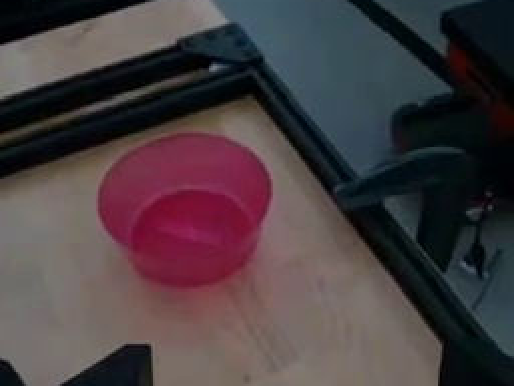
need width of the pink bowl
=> roughly 11.5 cm
